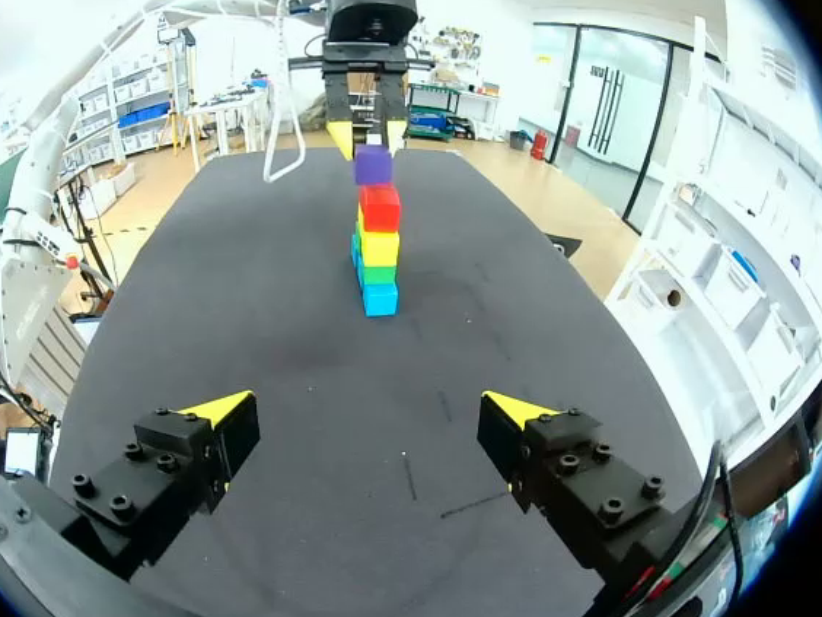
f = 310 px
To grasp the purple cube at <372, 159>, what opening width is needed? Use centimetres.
roughly 3.1 cm
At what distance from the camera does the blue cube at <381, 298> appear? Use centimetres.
roughly 30.4 cm
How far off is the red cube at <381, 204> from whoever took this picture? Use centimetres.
roughly 25.6 cm
